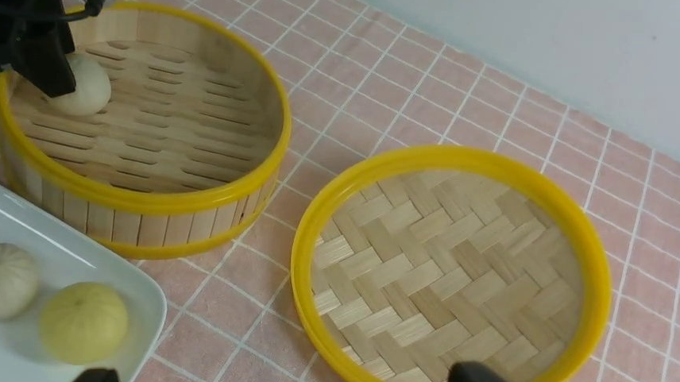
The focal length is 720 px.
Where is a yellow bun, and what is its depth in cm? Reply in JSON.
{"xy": [83, 315], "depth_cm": 44.7}
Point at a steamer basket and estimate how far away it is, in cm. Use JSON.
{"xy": [154, 170], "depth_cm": 56.3}
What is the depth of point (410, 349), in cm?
51.5
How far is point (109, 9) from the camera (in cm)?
61.2
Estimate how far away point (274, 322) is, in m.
0.524
